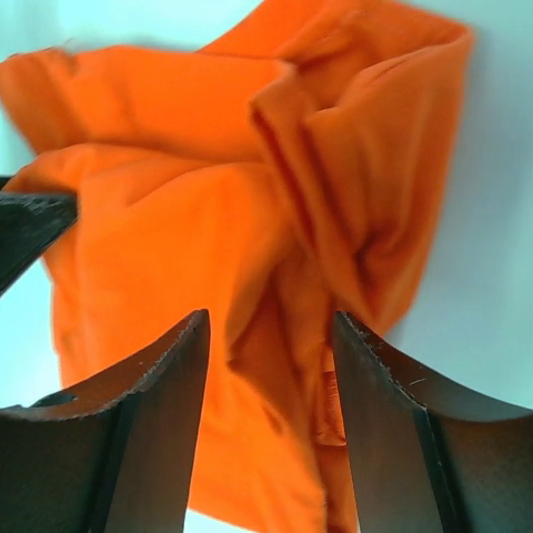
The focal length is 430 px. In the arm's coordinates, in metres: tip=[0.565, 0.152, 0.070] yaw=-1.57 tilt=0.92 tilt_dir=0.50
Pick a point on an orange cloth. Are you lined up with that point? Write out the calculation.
Orange cloth: pixel (258, 174)
Going straight down, the gripper lands at: (301, 302)
Gap right in the picture ≈ -0.016 m
Gap up in the picture ≈ 0.049 m
Picture right, in the arm's axes = (cos(yaw), sin(yaw)) = (cos(-1.57), sin(-1.57)) = (0.001, -1.000)
Picture up, in the arm's axes = (-sin(yaw), cos(yaw)) = (1.000, 0.001)
Move = gap right × picture right + gap up × picture up = -0.016 × (0.001, -1.000) + 0.049 × (1.000, 0.001) = (0.049, 0.016) m
Target = tip + move = (0.565, 0.152) + (0.049, 0.016) = (0.614, 0.168) m
Length of the move = √(0.049² + 0.016²) = 0.052 m
Lined up (within 0.02 m)? 0.052 ≥ 0.02, so no
